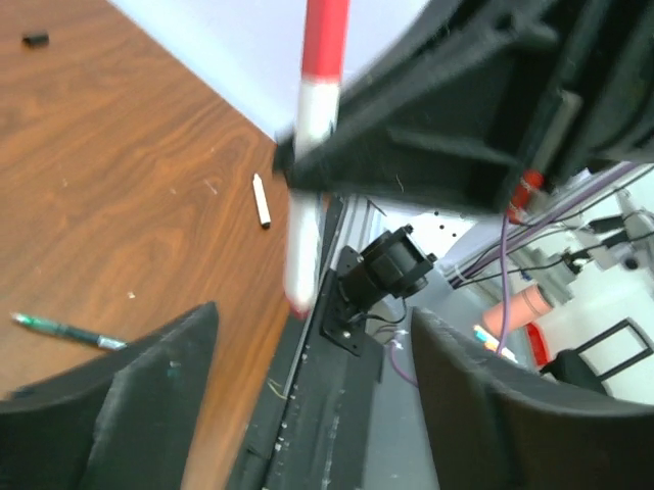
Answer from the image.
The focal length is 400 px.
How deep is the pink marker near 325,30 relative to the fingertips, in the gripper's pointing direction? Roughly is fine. approximately 4 centimeters
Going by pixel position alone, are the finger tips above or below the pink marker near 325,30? below
